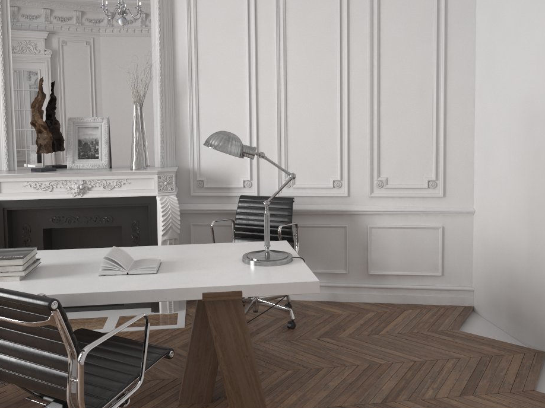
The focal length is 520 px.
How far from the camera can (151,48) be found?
4315 millimetres

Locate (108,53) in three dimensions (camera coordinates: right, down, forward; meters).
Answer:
(-1.36, -1.26, 4.27)

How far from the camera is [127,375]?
2015mm

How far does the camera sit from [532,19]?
3.37 meters

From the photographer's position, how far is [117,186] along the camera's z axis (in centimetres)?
407

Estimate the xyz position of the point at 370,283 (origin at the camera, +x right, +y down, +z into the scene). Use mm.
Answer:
(813, 662, 4448)

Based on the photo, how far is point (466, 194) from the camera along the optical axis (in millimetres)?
4243

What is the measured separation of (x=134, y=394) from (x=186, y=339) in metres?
0.78

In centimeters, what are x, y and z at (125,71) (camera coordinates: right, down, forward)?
(-123, -111, 431)

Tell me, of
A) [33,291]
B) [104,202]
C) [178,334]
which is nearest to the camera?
[33,291]

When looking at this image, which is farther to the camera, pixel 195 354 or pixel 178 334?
pixel 178 334

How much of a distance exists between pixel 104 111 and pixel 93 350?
2620 millimetres

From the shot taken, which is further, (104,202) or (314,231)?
(314,231)

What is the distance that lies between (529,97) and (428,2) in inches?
46.2

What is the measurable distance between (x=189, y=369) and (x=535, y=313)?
229cm

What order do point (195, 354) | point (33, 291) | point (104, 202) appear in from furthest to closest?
point (104, 202)
point (195, 354)
point (33, 291)

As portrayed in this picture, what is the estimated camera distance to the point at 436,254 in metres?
4.34

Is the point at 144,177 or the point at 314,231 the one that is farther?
the point at 314,231

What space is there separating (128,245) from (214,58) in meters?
1.70

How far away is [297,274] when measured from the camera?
8.42ft

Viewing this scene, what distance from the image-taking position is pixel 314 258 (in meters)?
4.47

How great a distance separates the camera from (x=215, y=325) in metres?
2.50

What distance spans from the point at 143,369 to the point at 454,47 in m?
3.39
